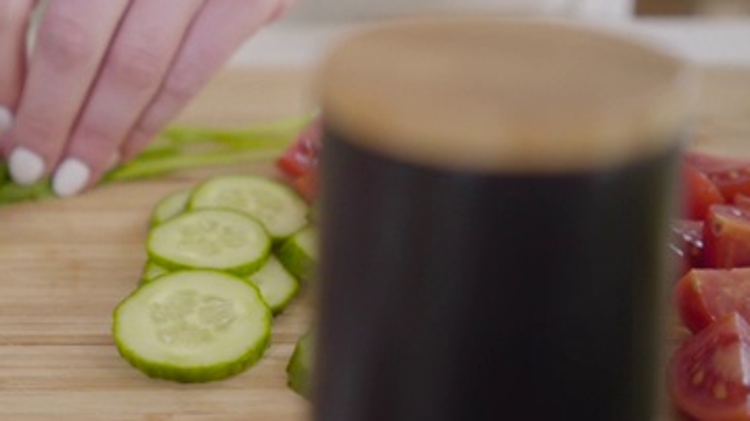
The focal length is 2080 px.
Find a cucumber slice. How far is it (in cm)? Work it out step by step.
Pixel: (191, 327)
Endpoints: (112, 331), (269, 321)
Apparent size = √((269 - 112)² + (331 - 321)²) = 157 px
Actual size ≈ 5.3 cm
Depth = focal length · actual size / apparent size = 2080 · 5.3 / 157 = 70.2 cm
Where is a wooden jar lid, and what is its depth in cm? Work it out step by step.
Pixel: (503, 93)
Endpoints: (319, 84), (688, 101)
Apparent size = √((688 - 319)² + (101 - 84)²) = 369 px
Actual size ≈ 9.3 cm
Depth = focal length · actual size / apparent size = 2080 · 9.3 / 369 = 52.4 cm
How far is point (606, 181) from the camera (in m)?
0.520
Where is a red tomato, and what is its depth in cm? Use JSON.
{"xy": [728, 380], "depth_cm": 65.1}
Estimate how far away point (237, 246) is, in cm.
75.4
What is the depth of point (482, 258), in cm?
52.5
